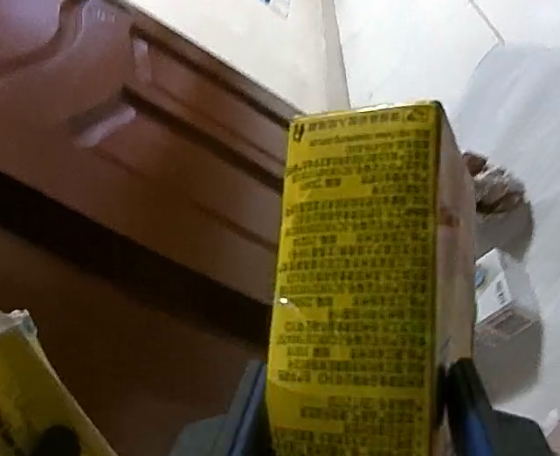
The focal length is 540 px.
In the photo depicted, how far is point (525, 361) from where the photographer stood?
336 mm

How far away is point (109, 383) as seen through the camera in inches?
21.57

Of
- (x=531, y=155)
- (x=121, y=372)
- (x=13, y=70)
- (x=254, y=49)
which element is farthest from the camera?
(x=254, y=49)

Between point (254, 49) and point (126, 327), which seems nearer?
point (126, 327)

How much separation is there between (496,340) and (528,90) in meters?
0.249

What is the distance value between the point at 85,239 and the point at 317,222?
0.571 m

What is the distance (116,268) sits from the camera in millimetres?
653

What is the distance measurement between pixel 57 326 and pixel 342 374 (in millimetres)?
525

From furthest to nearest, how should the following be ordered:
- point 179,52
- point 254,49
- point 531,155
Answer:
1. point 254,49
2. point 179,52
3. point 531,155

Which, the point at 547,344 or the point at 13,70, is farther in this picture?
the point at 13,70

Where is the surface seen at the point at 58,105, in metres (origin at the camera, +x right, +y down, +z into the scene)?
(-0.334, -0.180, 0.740)

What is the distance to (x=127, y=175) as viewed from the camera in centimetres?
73.8

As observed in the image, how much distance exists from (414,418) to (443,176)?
5.1 cm

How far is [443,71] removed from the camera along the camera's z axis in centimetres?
147.0

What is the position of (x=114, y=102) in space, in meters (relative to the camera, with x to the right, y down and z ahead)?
(-0.278, -0.205, 0.846)

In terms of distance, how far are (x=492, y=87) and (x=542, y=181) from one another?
153 mm

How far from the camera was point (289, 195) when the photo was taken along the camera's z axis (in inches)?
4.68

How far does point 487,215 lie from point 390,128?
328 millimetres

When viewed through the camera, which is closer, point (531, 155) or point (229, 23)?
point (531, 155)

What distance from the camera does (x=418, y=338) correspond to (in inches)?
3.86

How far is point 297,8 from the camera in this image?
7.533 feet

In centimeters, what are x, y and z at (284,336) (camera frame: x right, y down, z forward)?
(0.1, 2.2, 11.0)

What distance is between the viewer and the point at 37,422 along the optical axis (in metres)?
0.209
